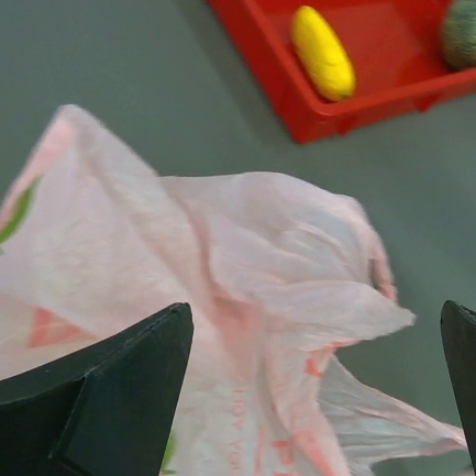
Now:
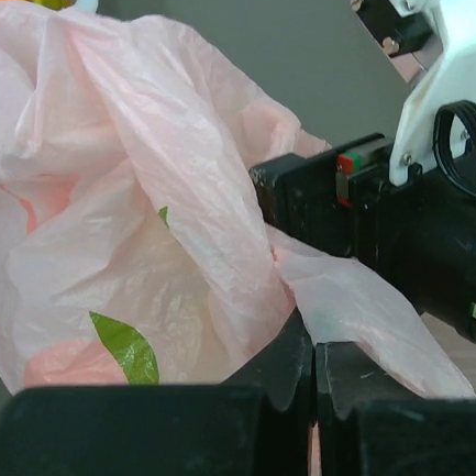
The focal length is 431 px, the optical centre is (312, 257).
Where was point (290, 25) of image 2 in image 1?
[104, 58]
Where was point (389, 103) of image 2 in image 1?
[222, 137]
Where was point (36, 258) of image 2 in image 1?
out of view
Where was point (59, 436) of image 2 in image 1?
on the gripper
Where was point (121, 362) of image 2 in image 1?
out of view
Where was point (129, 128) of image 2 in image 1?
out of view
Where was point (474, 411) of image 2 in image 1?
on the gripper
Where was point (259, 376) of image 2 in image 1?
on the gripper
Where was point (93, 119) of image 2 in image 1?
out of view
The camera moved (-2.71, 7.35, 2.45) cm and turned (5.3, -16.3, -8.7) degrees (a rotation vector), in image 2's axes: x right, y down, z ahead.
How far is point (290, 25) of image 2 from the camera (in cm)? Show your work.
In image 1: (104, 58)
Lens distortion: small
Corrected for the turn = (104, 58) rotated by (-5.3, 16.3, 8.7) degrees = (270, 101)
Parallax in y = 101 - 25 = 76 px
Pixels from centre = 101 - 257 = -156 px
Depth = (focal length * move down - pixels from centre * move ahead) / parallax = (431 * 7.35 - (-156) * 2.45) / 76 = (3167.85 - (-382.2)) / 76 = 3550.05 / 76 = 46.7 cm
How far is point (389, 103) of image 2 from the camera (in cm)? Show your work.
In image 1: (222, 137)
Lens distortion: small
Corrected for the turn = (222, 137) rotated by (-5.3, 16.3, 8.7) degrees = (362, 178)
Parallax in y = 178 - 103 = 75 px
Pixels from centre = 178 - 257 = -79 px
Depth = (focal length * move down - pixels from centre * move ahead) / parallax = (431 * 7.35 - (-79) * 2.45) / 75 = (3167.85 - (-193.55)) / 75 = 3361.4 / 75 = 44.8 cm
